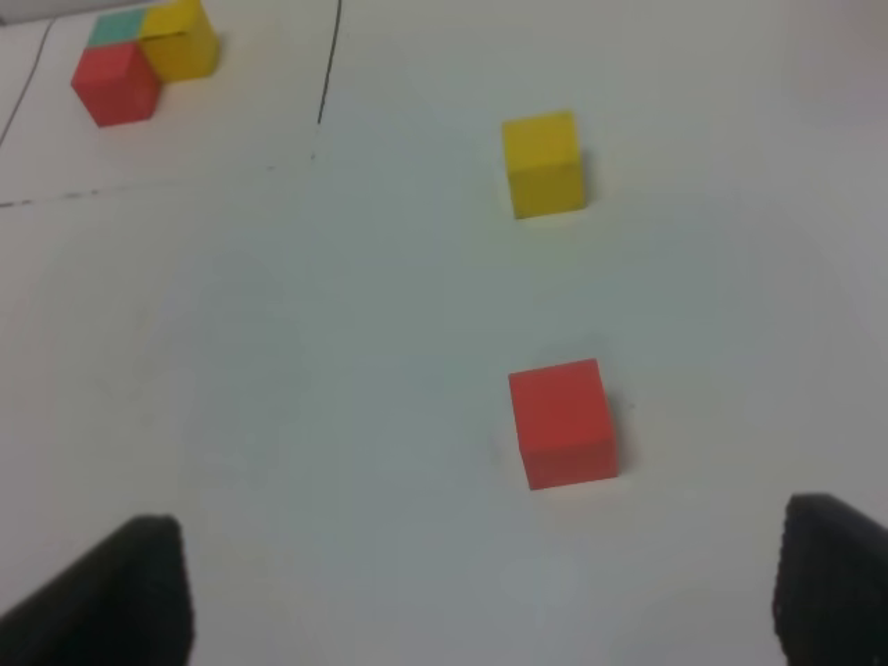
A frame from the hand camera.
- gripper opening for the yellow cube near column 543, row 164: 1.5 in
- the yellow cube near column 543, row 164 vs the red cube near column 561, row 423 nearer: the red cube
